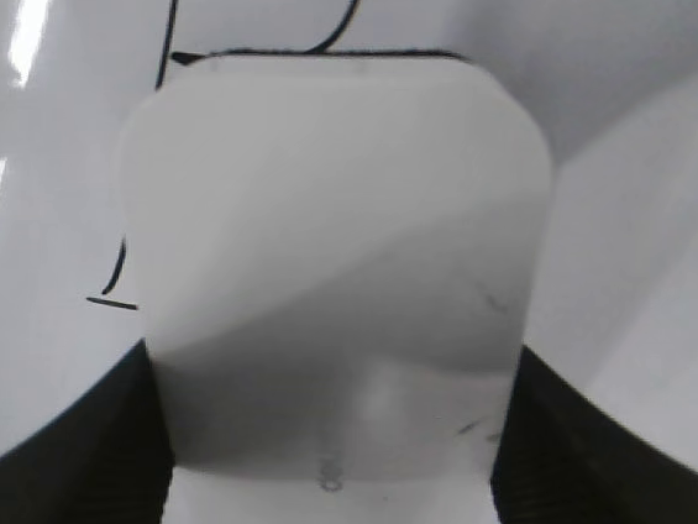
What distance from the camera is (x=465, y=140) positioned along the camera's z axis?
3.14 inches

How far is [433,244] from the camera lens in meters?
0.088

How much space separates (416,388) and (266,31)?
0.102 m

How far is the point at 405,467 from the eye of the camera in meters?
0.115

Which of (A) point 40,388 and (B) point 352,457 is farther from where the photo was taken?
(A) point 40,388

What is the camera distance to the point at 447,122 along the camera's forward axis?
0.078 m

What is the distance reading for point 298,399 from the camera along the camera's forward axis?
0.344 feet

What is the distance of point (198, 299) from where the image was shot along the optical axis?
9.4 centimetres

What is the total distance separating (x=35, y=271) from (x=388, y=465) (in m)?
0.133

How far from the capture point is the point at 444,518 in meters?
0.126

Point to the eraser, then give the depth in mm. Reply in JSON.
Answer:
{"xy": [334, 257], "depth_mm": 89}

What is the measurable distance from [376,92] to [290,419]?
0.198ft

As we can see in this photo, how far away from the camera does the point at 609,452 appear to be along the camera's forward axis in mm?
78

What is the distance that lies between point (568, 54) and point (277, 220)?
10.1cm

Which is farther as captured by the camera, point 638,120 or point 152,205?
point 638,120

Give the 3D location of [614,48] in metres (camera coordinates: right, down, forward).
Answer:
(0.064, -0.052, 0.148)

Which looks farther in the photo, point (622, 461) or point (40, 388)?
point (40, 388)

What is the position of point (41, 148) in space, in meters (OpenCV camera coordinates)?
(-0.089, -0.033, 0.174)
